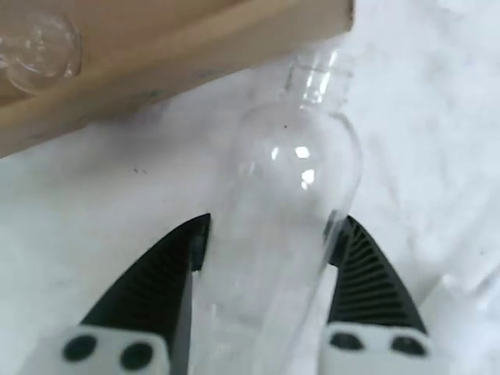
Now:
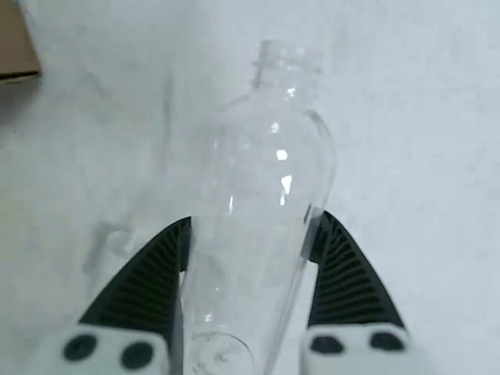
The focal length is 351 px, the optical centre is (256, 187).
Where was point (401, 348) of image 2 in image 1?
on the gripper
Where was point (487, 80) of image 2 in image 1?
out of view
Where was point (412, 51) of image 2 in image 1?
out of view
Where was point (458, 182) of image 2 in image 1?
out of view
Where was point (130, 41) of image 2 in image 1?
out of view
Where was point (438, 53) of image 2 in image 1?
out of view
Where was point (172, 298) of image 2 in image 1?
on the gripper
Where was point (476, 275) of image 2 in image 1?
out of view
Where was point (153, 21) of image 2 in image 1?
out of view
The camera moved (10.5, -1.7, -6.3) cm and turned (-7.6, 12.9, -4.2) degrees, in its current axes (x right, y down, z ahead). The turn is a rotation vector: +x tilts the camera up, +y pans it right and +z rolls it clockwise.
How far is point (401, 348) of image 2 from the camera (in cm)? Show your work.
Match in image 1: it moves with the camera, so can't triangulate
Depth ≈ 7.6 cm
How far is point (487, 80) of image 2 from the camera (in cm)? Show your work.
Match in image 1: out of view, so can't triangulate
Depth ≈ 17.6 cm
